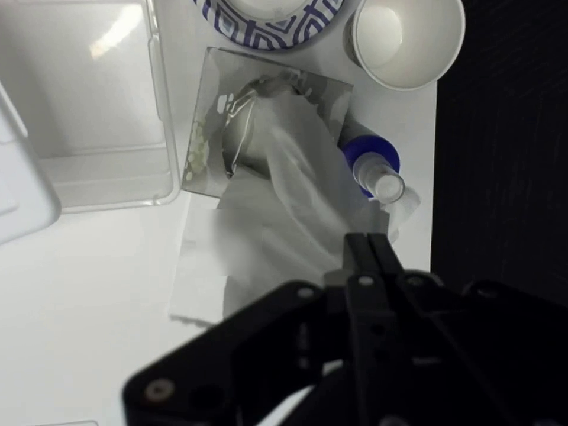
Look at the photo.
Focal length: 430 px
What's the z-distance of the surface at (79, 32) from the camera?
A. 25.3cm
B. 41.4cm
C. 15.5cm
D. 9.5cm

B

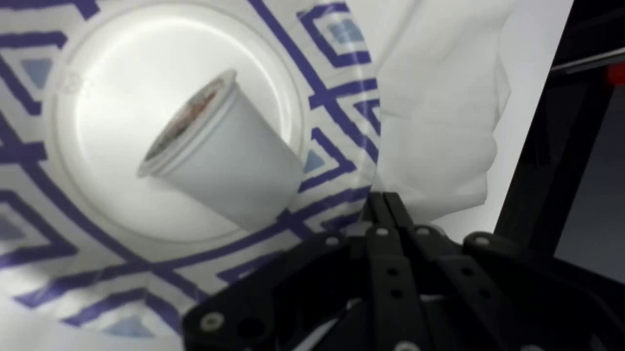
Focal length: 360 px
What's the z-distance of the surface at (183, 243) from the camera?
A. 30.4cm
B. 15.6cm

B

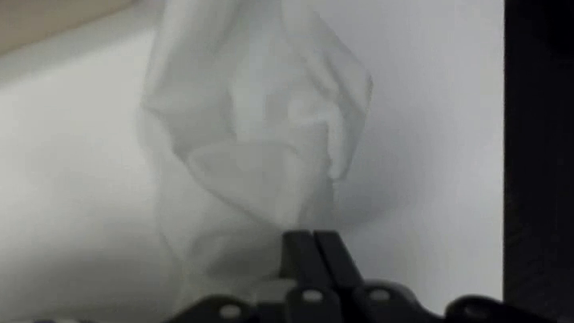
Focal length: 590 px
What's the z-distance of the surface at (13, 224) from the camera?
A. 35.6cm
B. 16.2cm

B

